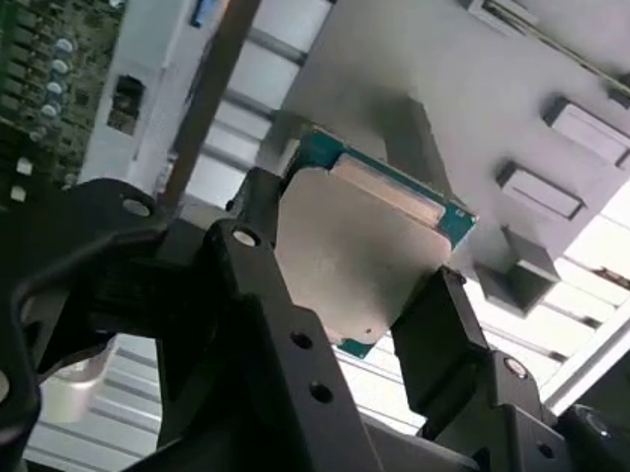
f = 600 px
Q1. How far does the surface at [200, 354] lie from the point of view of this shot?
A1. Its depth is about 3.8 in.

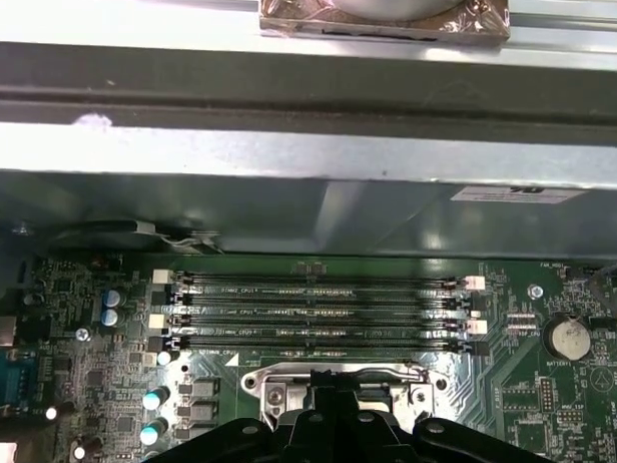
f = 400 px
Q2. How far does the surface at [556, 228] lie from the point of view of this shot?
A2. Its depth is about 5.4 in.

